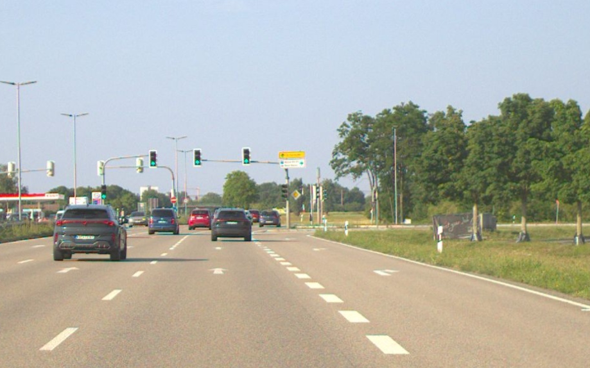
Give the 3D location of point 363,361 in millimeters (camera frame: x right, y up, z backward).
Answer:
(671, -1714, -21368)

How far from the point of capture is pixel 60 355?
21687 mm

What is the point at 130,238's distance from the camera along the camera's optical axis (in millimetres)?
59190

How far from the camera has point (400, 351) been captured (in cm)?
2268

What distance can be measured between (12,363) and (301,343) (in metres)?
4.20

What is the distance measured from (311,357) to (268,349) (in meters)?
1.13

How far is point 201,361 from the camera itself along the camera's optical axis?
21129 mm

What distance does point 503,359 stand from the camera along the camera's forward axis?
2161 cm

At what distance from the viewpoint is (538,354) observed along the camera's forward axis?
22504 millimetres

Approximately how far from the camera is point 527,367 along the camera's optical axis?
20.6 metres

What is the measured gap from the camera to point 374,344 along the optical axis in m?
23.7

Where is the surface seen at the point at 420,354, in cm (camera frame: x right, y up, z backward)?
(128, -172, -2237)

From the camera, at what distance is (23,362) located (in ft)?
68.2

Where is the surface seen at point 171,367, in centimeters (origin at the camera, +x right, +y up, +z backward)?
(-114, -168, -2020)
